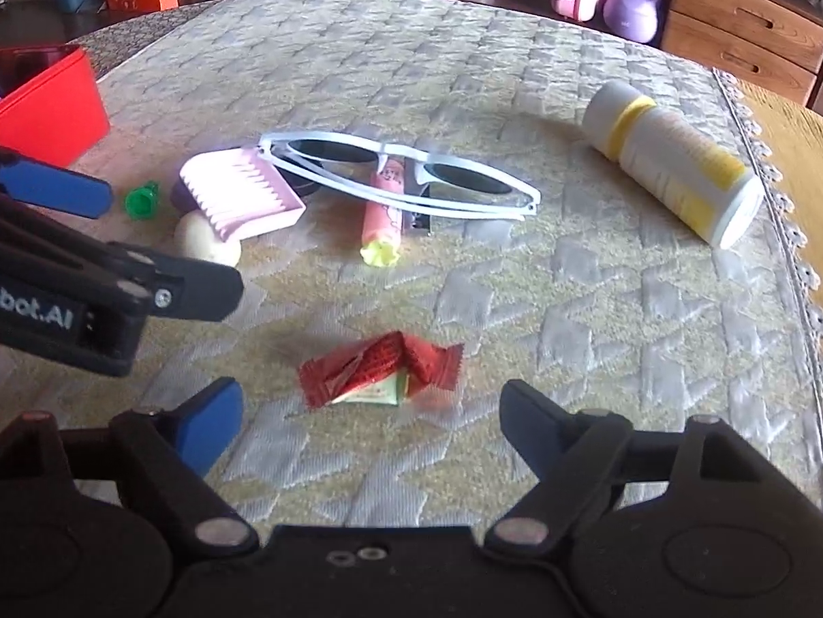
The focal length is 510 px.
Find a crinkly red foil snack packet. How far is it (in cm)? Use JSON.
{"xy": [381, 369], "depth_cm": 15.7}
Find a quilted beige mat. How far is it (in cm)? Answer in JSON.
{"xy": [453, 76], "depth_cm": 34.0}
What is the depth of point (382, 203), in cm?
21.8
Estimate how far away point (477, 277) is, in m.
0.210
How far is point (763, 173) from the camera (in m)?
0.272
